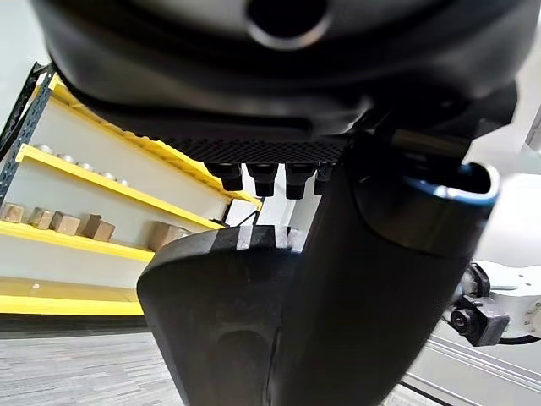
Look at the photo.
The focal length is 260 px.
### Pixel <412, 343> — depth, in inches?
around 2.8 inches

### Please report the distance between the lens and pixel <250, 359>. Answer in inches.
around 6.7 inches

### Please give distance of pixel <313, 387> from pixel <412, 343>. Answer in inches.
around 1.5 inches

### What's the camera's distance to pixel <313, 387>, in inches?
around 3.4 inches

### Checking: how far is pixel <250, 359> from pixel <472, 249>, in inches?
around 6.0 inches

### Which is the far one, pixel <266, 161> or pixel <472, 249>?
pixel <266, 161>

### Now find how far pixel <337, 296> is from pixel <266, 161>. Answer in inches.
around 2.0 inches

